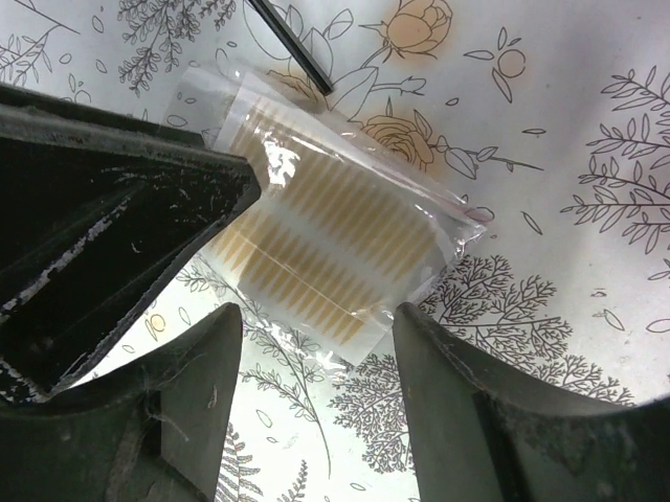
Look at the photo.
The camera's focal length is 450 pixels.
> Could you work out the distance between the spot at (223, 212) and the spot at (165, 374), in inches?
That's roughly 2.3 inches.
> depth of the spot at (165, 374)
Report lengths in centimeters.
About 8.4 centimeters from the camera.
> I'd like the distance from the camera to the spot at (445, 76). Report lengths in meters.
Close to 0.137 meters.
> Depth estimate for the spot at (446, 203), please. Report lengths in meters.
I'd estimate 0.143 meters.
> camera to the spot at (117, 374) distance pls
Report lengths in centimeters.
8.6 centimeters from the camera.
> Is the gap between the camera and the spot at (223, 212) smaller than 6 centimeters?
No.
